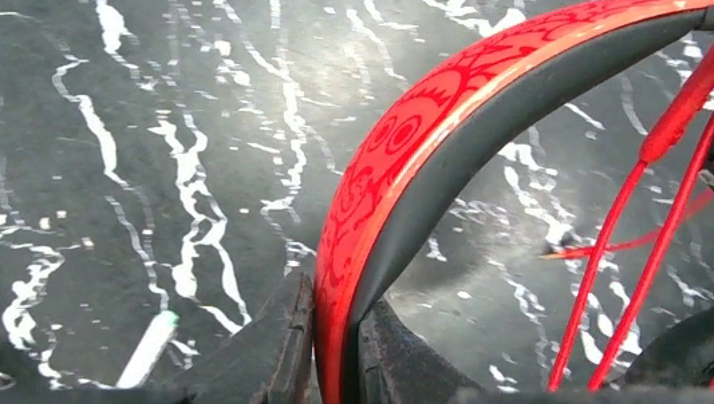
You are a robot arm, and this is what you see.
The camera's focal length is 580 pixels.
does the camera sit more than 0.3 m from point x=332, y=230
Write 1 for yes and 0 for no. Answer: 0
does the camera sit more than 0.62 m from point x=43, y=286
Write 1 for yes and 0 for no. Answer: 0
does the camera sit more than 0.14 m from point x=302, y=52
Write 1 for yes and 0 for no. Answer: 1
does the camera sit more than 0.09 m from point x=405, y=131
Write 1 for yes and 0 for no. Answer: 1
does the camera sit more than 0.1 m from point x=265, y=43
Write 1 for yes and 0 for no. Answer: 1
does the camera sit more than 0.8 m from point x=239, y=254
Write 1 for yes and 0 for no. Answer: 0
